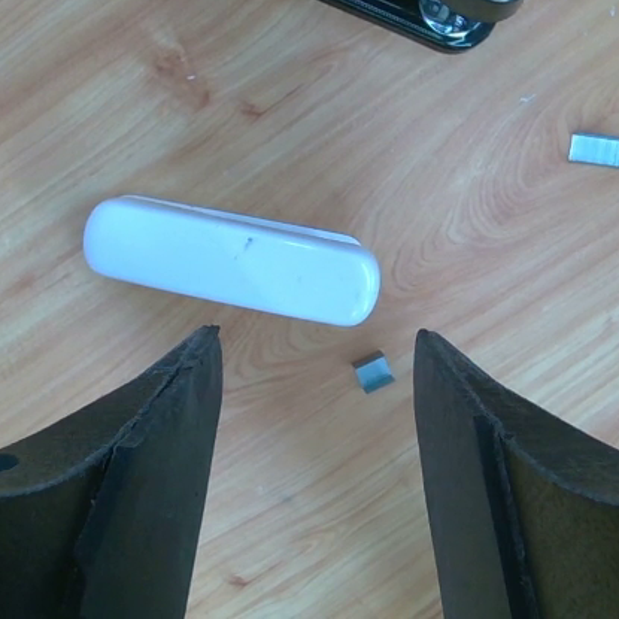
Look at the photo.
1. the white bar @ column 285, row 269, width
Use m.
0.030 metres
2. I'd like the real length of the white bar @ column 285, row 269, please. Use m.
0.103 metres
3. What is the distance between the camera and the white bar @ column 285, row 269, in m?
0.220 metres
